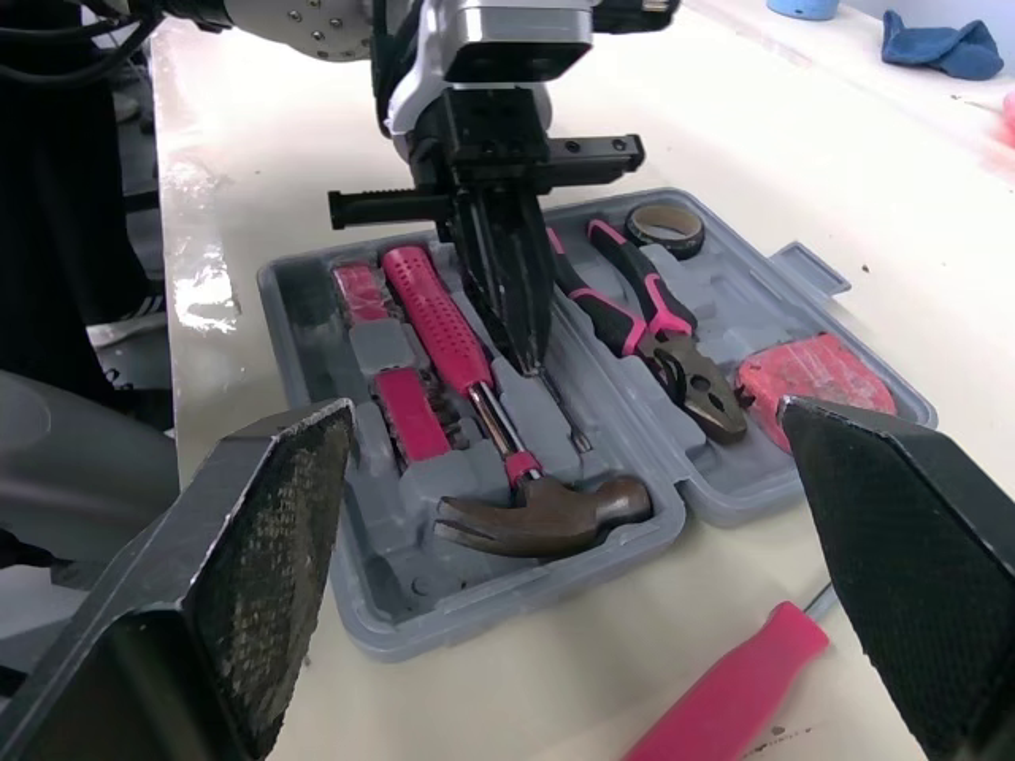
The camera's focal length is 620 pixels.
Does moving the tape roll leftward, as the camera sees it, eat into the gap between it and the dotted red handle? yes
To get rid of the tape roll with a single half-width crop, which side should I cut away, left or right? right
